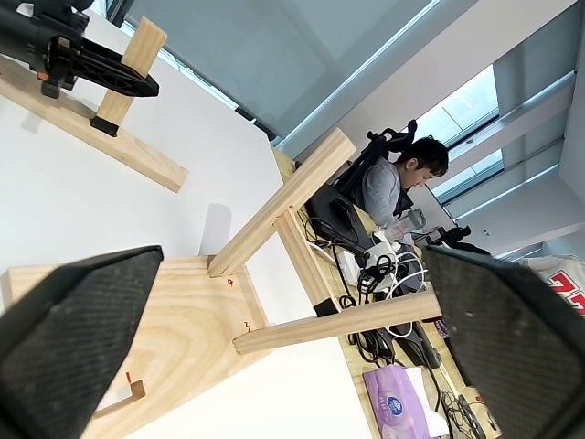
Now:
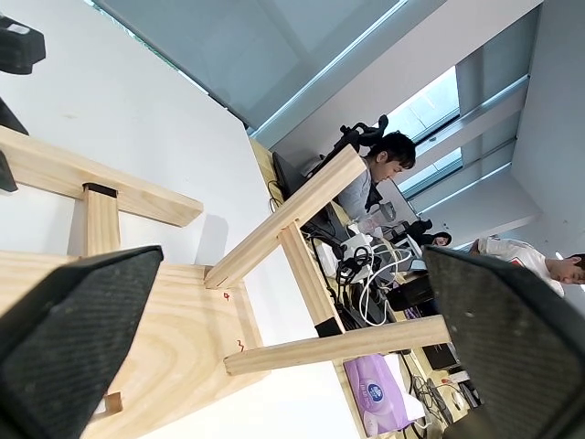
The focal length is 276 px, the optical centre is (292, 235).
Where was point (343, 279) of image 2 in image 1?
[364, 287]
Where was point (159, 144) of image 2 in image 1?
[185, 159]
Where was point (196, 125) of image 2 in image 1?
[220, 139]
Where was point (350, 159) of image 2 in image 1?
moved
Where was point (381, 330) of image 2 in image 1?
moved
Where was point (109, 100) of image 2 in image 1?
[141, 120]
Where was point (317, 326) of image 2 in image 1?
moved
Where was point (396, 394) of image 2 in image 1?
[417, 409]
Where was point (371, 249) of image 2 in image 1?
[395, 257]
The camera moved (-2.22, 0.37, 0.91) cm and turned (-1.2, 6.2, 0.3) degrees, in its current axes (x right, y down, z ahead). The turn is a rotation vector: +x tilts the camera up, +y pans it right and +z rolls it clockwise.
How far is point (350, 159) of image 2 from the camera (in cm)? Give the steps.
In image 1: it moved, so can't triangulate
Estimated depth ≈ 27.8 cm
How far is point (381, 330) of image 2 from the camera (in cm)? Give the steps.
In image 1: it moved, so can't triangulate
Estimated depth ≈ 22.8 cm
